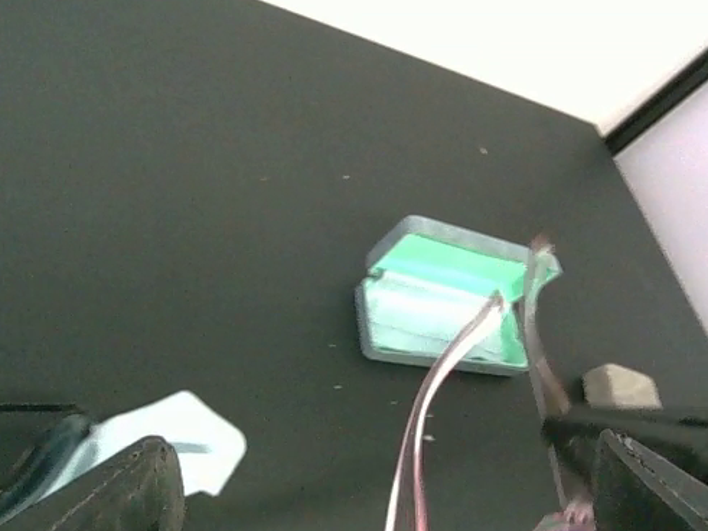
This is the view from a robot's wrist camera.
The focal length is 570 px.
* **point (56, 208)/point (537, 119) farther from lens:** Point (537, 119).
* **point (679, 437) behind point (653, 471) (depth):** 15.5 cm.
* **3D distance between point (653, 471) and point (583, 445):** 20.5 cm.
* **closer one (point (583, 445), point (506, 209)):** Point (583, 445).
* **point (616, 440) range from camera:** 8.8 cm.
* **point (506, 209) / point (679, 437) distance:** 42.6 cm.
